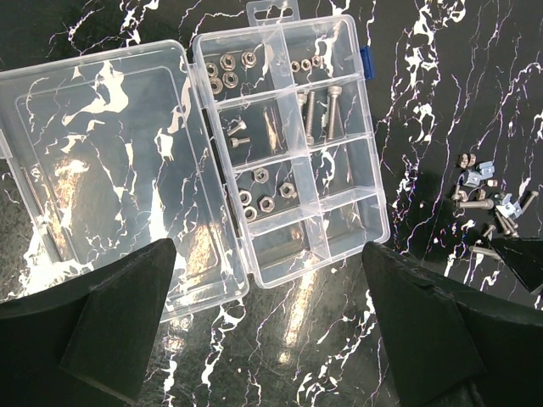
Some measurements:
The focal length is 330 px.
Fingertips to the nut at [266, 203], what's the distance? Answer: I estimate 6.0 in.
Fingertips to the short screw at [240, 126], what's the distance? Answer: I estimate 6.2 in.
